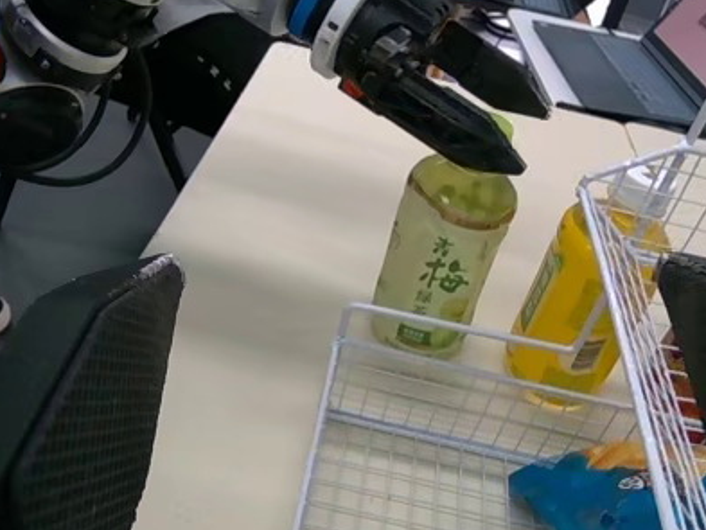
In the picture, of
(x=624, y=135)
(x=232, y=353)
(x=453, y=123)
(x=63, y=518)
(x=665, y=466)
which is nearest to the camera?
(x=63, y=518)

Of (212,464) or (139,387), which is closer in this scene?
(139,387)

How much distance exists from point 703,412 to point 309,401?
0.981 feet

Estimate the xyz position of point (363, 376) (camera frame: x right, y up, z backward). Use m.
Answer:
(0.006, -0.062, -0.401)

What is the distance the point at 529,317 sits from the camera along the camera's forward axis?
1.308ft

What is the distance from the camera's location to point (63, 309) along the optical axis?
0.076 m

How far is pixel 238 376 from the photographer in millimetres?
384

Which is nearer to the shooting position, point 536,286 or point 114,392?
point 114,392

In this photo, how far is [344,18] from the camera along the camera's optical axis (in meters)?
0.315

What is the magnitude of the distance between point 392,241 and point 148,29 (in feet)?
0.576

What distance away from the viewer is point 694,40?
1132 mm

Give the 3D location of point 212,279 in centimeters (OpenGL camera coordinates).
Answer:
(-8.6, -0.8, -43.7)

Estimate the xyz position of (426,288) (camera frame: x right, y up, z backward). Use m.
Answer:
(0.040, -0.012, -0.384)

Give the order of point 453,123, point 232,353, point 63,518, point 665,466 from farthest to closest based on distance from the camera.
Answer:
1. point 232,353
2. point 453,123
3. point 665,466
4. point 63,518

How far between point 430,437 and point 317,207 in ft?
0.662

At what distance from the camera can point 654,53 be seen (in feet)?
3.926

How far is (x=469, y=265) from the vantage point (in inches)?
14.58

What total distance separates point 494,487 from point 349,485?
0.074 m

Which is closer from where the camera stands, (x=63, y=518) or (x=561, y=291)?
(x=63, y=518)

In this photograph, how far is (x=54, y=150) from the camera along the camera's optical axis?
15.71 inches

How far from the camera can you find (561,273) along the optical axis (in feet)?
1.195

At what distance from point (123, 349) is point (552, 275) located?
1.059ft

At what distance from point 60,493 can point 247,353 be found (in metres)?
0.333
